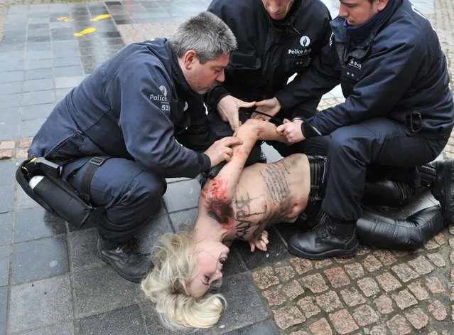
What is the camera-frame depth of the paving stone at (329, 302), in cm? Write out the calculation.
Edges: (319, 305), (338, 297)
True size across the view: about 15.0 cm
Size in the image = sqrt((338 - 319)^2 + (305 - 297)^2) = 21 px
Focal length: about 400 px
Distance = focal length * true size / size in the image = 400 * 15.0 / 21 = 285.7 cm
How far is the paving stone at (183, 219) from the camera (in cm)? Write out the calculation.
Edges: (169, 217), (197, 211)
True size across the view: about 24.6 cm
Size in the image = sqrt((197 - 169)^2 + (217 - 211)^2) = 29 px
Distance = focal length * true size / size in the image = 400 * 24.6 / 29 = 339.3 cm
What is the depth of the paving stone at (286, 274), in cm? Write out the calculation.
Edges: (275, 273), (295, 273)
True size across the view: about 14.6 cm
Size in the image = 295 - 275 = 20 px
Distance = focal length * true size / size in the image = 400 * 14.6 / 20 = 292.0 cm
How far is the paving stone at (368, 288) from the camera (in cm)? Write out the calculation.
Edges: (364, 277), (372, 296)
True size across the view: about 14.4 cm
Size in the image = sqrt((372 - 364)^2 + (296 - 277)^2) = 21 px
Distance = focal length * true size / size in the image = 400 * 14.4 / 21 = 274.3 cm
